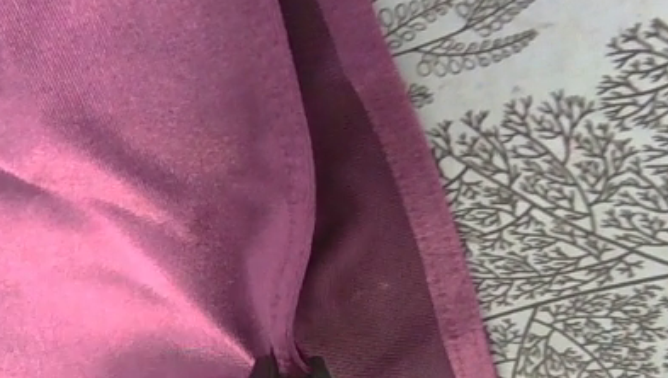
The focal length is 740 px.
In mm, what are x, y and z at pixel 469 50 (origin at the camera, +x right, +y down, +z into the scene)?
(21, -21, 117)

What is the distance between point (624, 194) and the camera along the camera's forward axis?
123mm

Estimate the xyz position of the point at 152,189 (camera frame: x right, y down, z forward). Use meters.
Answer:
(-0.034, 0.000, 0.135)

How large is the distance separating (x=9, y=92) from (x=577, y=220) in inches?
4.06

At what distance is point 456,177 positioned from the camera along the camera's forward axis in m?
0.129

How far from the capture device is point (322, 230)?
0.136 meters

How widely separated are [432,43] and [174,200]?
54mm

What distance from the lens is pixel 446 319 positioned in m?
0.143

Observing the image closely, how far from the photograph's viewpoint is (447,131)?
12.5cm

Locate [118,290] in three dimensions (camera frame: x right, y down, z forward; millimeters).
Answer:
(-45, 21, 151)

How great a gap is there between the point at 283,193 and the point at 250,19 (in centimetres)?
3.0

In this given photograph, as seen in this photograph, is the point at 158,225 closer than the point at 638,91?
No

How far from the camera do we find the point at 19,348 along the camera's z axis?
17.0cm

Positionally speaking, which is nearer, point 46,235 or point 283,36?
point 283,36

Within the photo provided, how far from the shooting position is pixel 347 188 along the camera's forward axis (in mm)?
131

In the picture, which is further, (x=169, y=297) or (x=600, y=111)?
(x=169, y=297)

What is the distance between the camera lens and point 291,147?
0.418 ft

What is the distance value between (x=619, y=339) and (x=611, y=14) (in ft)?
0.201

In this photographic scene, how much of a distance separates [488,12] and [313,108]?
1.22 inches

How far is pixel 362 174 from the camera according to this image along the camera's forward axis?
12.9 centimetres
